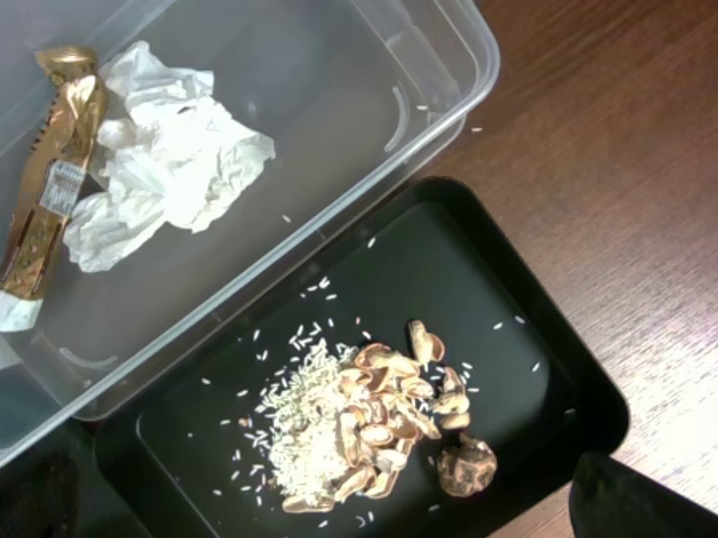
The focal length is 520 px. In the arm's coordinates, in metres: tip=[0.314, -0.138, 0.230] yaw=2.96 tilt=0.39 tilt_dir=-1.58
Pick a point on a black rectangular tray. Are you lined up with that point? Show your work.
Black rectangular tray: at (423, 263)
Spot straight below the gripper: (348, 325)
Error right in the image ≈ 0.046 m
Error up in the image ≈ 0.040 m
Image right, in the arm's axes = (cos(yaw), sin(yaw)) = (cos(2.96), sin(2.96)) = (-0.984, 0.181)
Image up, in the arm's axes = (-sin(yaw), cos(yaw)) = (-0.181, -0.984)
Move = error right · image right + error up · image up = 0.046 · (-0.984, 0.181) + 0.040 · (-0.181, -0.984) = (-0.053, -0.031) m
Goal = tip + move = (0.314, -0.138) + (-0.053, -0.031) = (0.261, -0.169) m
Length of the move = √((-0.053)² + (-0.031)²) = 0.061 m
Lined up (within 0.02 m)? 0.061 ≥ 0.02, so no
